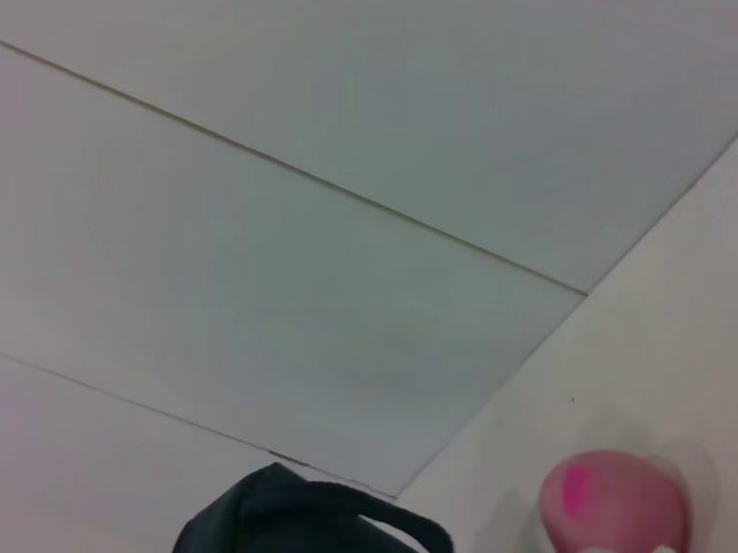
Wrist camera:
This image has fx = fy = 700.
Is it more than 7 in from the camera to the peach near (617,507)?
Yep
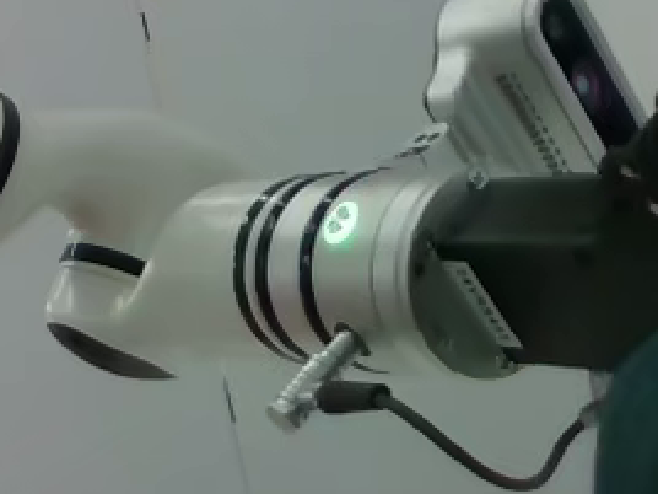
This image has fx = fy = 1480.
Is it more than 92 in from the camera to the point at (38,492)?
Nope
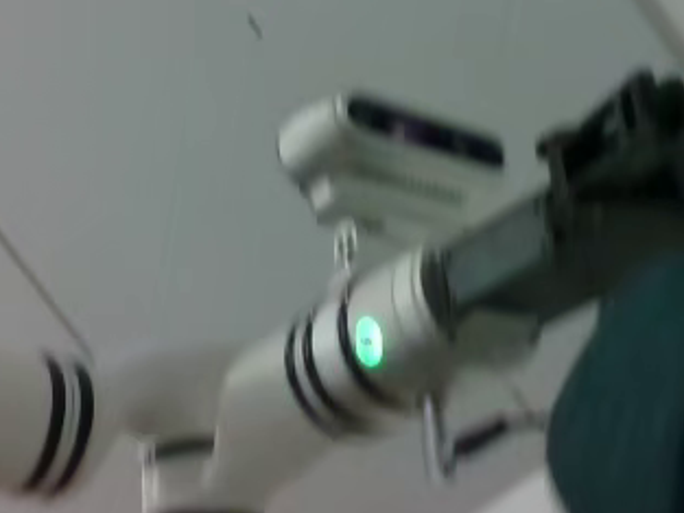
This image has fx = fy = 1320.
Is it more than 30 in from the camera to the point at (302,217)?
Yep
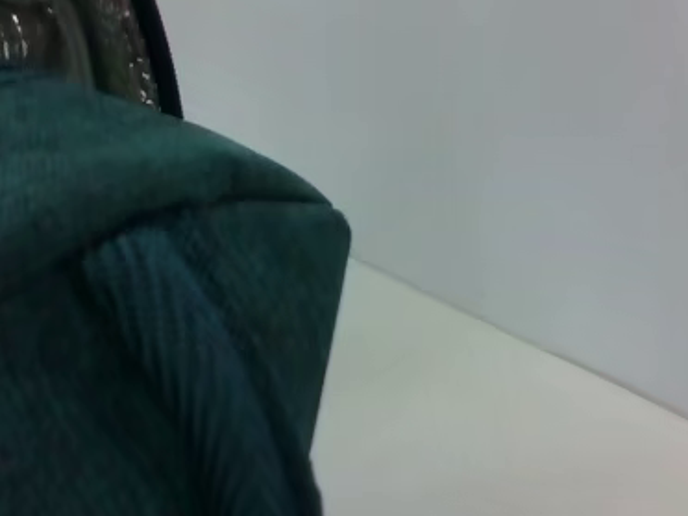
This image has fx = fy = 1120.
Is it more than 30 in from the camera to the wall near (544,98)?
Nope
